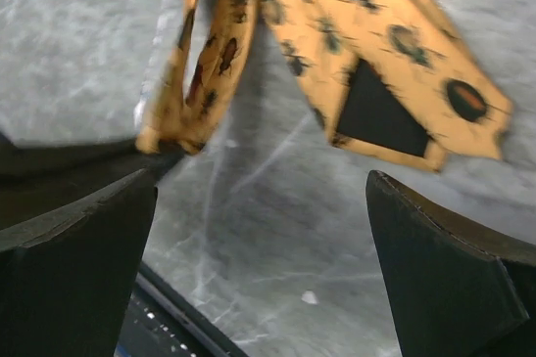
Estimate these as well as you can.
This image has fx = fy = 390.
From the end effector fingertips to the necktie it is 8 cm.
